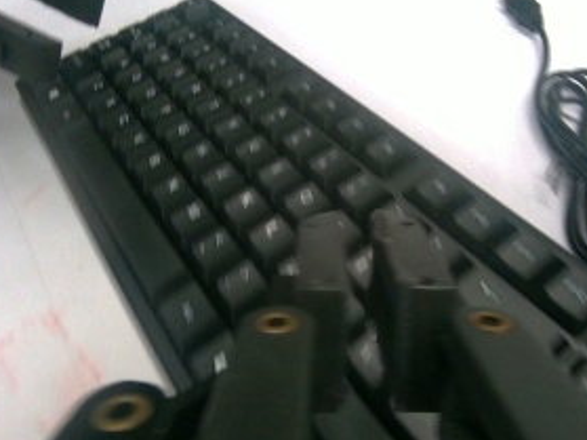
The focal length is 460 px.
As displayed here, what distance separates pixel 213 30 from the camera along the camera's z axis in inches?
10.36

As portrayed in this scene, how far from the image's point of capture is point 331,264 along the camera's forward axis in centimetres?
8.6

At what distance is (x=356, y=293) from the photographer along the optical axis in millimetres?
141

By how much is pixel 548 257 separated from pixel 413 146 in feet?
0.224

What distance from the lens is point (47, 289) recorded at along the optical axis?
192mm

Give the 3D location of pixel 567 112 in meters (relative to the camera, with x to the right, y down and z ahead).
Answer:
(0.131, -0.051, 0.212)

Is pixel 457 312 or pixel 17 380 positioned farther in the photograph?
pixel 17 380

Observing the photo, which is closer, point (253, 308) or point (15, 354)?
point (253, 308)

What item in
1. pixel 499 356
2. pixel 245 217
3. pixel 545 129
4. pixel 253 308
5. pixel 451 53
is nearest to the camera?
pixel 499 356

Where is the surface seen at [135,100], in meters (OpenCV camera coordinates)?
(-0.079, -0.060, 0.233)

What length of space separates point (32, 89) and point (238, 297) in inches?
7.51

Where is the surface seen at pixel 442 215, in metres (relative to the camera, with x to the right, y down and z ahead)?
(0.054, -0.001, 0.162)

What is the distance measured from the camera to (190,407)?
0.063 m

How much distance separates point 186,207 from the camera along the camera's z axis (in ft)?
0.599

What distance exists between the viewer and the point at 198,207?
181 millimetres

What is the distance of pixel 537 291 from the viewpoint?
0.139 m

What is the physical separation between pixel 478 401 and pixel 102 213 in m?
0.171

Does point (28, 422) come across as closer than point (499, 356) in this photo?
No

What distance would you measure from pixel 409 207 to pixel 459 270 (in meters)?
0.030

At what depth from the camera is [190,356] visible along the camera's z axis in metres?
0.145

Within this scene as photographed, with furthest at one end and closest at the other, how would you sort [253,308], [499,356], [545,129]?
[545,129]
[253,308]
[499,356]

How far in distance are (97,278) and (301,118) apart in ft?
0.360

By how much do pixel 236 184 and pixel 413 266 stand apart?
11.5 centimetres
